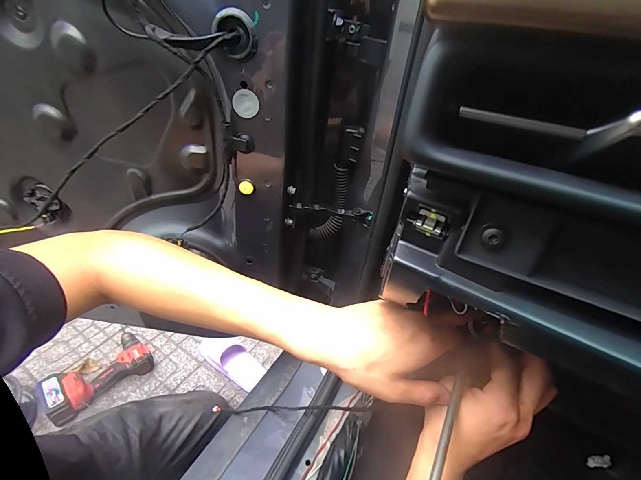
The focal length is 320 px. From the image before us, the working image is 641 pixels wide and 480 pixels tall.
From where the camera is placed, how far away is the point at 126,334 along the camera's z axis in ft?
3.315

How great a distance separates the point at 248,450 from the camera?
500mm

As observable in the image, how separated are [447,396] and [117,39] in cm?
46.7

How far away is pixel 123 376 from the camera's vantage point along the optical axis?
0.944m

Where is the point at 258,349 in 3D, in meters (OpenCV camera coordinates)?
(-0.207, 0.364, 1.063)

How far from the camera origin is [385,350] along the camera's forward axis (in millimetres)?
262

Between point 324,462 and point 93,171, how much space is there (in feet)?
1.784

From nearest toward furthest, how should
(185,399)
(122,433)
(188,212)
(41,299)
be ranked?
(41,299), (188,212), (122,433), (185,399)

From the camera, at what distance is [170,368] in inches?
38.93

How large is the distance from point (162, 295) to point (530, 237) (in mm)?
287

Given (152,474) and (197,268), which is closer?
(197,268)

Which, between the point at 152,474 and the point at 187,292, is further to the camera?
the point at 152,474

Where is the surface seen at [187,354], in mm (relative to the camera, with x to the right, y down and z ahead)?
(-430, 371, 1032)

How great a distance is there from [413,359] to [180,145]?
0.351 metres

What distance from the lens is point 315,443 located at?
0.505m

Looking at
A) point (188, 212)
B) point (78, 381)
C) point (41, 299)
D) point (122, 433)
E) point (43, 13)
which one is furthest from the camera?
point (78, 381)

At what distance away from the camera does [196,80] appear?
32.9 cm

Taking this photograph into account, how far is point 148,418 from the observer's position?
2.083ft

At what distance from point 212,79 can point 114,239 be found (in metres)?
0.192

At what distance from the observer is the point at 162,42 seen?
0.290m

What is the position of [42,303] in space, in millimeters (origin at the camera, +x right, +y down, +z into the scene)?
(-222, 50, 254)

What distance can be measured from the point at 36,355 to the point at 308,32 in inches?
48.10
